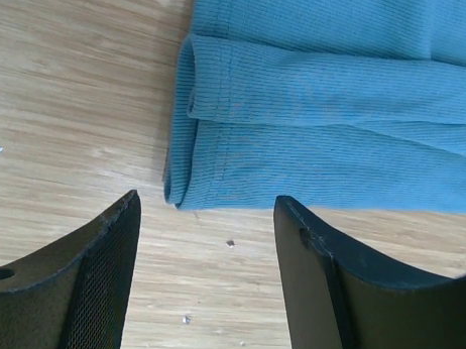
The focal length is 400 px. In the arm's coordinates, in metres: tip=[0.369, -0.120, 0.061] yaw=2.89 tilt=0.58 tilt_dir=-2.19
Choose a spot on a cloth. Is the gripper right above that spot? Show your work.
Cloth: pixel (360, 62)
Spot straight below the gripper: (193, 171)
Offset right in the image ~ 0.078 m
Offset up in the image ~ 0.047 m
Image right, in the arm's axes = (cos(yaw), sin(yaw)) = (cos(2.89), sin(2.89)) = (-0.969, 0.249)
Image up, in the arm's axes = (-sin(yaw), cos(yaw)) = (-0.249, -0.969)
Move = offset right * image right + offset up * image up = 0.078 * (-0.969, 0.249) + 0.047 * (-0.249, -0.969) = (-0.087, -0.026) m
Target = tip + move = (0.369, -0.120) + (-0.087, -0.026) = (0.282, -0.146) m
Length of the move = sqrt((-0.087)**2 + (-0.026)**2) = 0.091 m
Lined up (within 0.02 m)? 0.091 >= 0.02, so no
